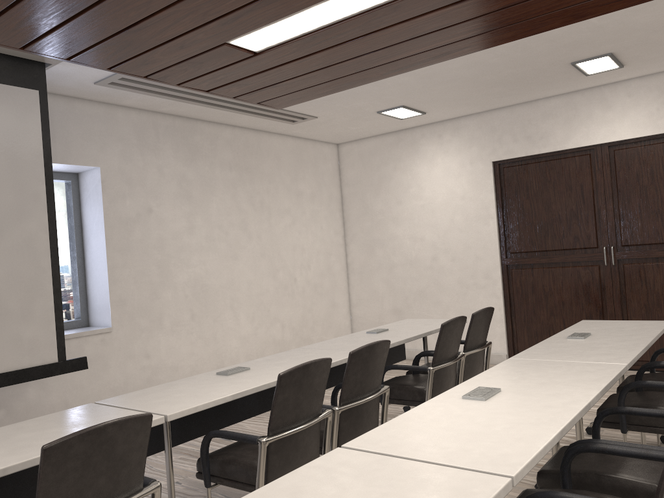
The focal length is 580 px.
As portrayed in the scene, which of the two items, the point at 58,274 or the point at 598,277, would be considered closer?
the point at 58,274

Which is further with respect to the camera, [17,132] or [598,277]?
[598,277]

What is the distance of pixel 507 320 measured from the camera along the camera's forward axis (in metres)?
6.62

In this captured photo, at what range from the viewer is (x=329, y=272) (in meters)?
7.61

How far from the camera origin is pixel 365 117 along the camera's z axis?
651 cm

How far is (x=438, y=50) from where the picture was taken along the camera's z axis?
10.2 feet

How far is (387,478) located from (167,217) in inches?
178

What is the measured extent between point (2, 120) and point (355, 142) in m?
4.69

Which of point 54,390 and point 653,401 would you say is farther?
point 54,390

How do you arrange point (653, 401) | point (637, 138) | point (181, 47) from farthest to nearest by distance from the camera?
point (637, 138) → point (653, 401) → point (181, 47)

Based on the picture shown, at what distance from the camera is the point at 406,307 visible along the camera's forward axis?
7.38m

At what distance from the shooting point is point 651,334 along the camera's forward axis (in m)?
3.45

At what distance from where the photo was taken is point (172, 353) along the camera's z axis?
5573 mm

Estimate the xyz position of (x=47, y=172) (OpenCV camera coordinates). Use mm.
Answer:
(-2022, -547, 4080)

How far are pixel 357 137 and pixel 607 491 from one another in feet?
19.6

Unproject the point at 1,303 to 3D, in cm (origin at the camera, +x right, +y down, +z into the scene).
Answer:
(-217, 35, 378)

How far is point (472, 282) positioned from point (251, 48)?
15.3 feet

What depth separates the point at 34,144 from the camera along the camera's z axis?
4.02m

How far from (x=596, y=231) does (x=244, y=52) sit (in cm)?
455

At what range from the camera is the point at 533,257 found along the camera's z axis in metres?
6.41

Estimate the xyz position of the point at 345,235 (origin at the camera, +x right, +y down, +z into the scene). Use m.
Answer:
(0.19, -0.20, 7.92)

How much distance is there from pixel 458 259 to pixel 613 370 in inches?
170

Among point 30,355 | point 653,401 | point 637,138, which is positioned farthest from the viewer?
point 637,138
